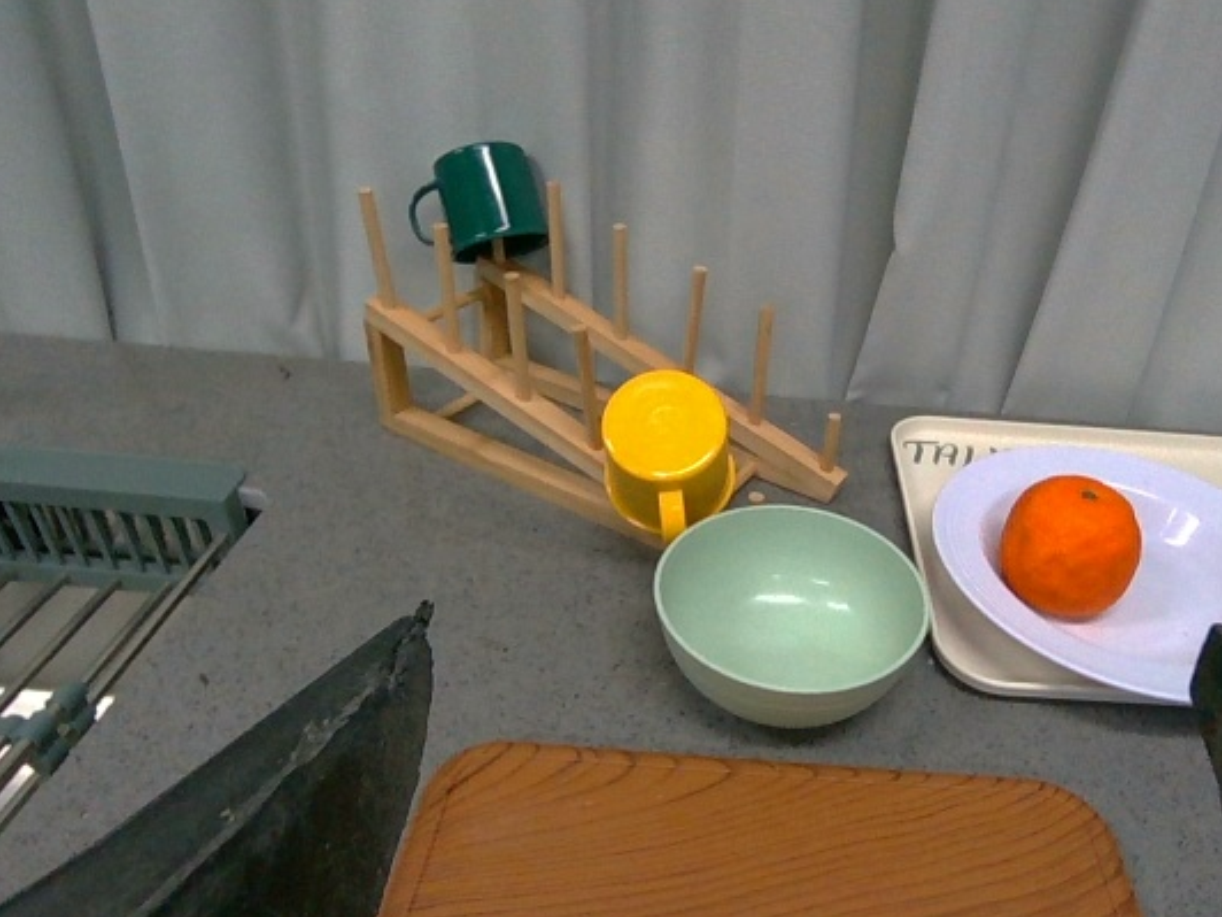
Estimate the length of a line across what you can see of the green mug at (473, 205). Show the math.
Real size ~ 7.5 cm
Opposite edges: (459, 147), (486, 254)
Size in the image = sqrt((486 - 459)**2 + (254 - 147)**2) = 110 px
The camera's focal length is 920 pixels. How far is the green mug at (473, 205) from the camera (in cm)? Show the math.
Distance from the camera = focal length * real size / size in the image = 920 * 7.5 / 110 = 62.7 cm
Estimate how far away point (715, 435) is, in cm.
48.5
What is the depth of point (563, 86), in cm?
63.2
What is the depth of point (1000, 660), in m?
0.501
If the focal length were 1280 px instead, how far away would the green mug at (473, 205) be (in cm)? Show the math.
Distance from the camera = focal length * real size / size in the image = 1280 * 7.5 / 110 = 87.3 cm
